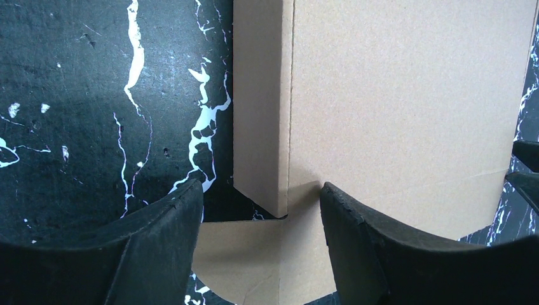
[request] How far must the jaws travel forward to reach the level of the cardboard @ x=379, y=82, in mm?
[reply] 49 mm
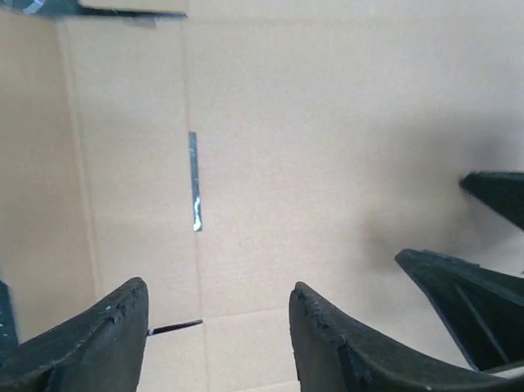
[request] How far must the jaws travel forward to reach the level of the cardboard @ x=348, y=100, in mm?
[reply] 152 mm
